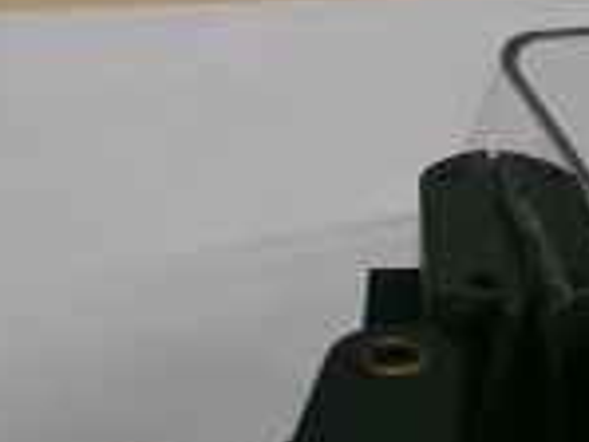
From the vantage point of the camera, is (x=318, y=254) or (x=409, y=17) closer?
(x=318, y=254)

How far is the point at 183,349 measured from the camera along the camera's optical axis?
0.187m

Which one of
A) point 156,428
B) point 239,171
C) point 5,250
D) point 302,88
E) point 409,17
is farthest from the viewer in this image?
point 409,17

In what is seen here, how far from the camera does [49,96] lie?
22.9 cm

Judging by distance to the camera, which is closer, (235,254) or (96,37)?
(235,254)

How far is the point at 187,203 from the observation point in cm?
21.3

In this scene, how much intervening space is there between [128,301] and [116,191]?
0.032 m

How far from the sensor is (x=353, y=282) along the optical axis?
0.671 ft

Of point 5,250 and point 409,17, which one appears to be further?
point 409,17

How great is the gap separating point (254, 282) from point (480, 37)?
0.126 meters

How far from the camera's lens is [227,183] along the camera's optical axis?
21.8cm

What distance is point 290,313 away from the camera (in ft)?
0.643

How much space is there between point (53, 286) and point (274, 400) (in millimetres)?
54

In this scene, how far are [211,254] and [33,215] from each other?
0.040 metres

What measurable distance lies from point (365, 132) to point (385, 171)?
0.015m

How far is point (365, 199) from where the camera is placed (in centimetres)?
22.2

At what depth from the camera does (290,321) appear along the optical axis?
0.640 ft

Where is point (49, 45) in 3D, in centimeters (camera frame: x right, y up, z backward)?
(-6.4, 4.7, -24.1)

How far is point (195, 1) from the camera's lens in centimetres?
29.4

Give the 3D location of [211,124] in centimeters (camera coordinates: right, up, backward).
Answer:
(-2.1, 2.5, -23.1)

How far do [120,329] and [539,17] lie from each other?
0.182 meters

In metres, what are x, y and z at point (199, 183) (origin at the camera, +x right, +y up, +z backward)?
(-0.022, 0.009, -0.217)

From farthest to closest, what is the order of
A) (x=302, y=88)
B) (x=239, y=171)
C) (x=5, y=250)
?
(x=302, y=88), (x=239, y=171), (x=5, y=250)
